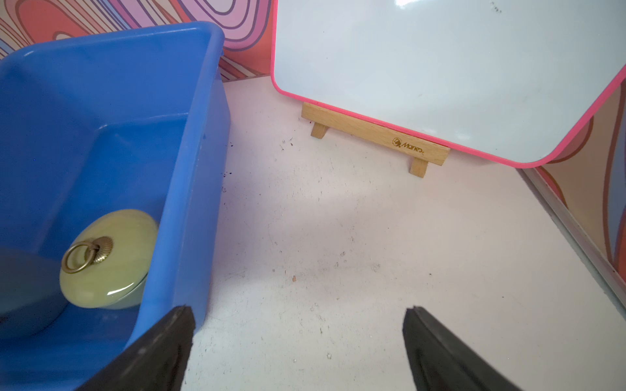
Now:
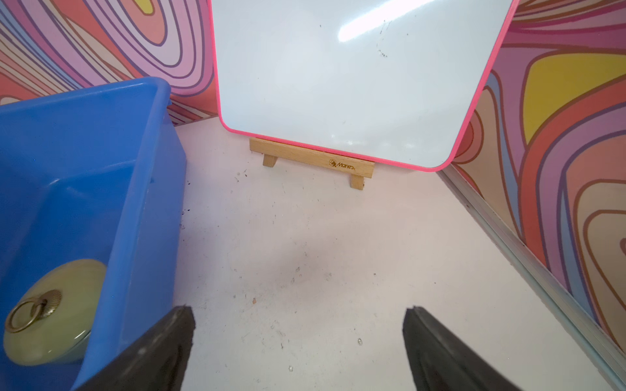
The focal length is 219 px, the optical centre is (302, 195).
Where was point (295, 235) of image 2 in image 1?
[341, 217]
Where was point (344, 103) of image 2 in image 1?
[425, 71]
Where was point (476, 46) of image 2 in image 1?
out of view
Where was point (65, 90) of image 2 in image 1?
[114, 30]
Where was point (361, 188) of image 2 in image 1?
[422, 175]
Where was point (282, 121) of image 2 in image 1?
[342, 87]
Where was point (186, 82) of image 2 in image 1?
[236, 34]
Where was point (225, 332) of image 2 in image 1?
[263, 305]
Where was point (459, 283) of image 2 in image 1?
[533, 303]
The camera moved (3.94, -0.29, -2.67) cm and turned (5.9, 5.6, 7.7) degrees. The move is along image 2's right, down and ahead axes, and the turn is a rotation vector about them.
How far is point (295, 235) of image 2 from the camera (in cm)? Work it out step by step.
Same point in image 1: (341, 217)
Lens distortion: small
Corrected for the turn = (341, 217) rotated by (-5.9, -5.6, -7.7) degrees = (324, 236)
Shift in x = 324 - 295 = 29 px
Pixels from centre = 324 - 302 = 22 px
Depth = (focal length * move right - pixels from centre * move ahead) / shift = (219 * 3.94 - 22 * (-2.67)) / 29 = (862.86 - (-58.74)) / 29 = 921.6 / 29 = 31.8 cm
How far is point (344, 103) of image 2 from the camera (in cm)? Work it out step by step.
Same point in image 1: (425, 71)
Lens distortion: small, but non-square pixels can throw off triangulation
Estimated depth: about 29.4 cm
